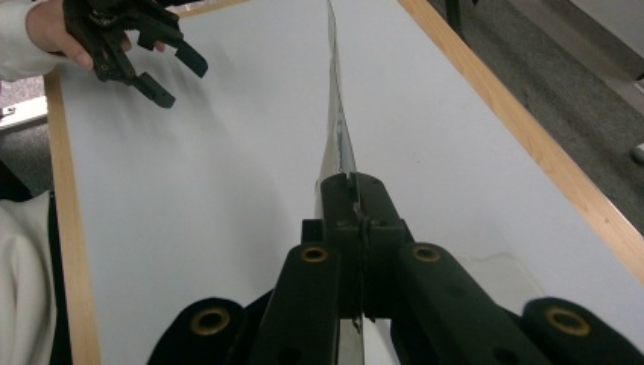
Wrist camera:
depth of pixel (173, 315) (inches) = 12.3
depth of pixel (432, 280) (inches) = 2.5
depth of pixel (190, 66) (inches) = 14.9
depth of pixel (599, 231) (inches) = 15.0
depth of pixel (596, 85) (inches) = 52.7
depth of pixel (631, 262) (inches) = 14.5
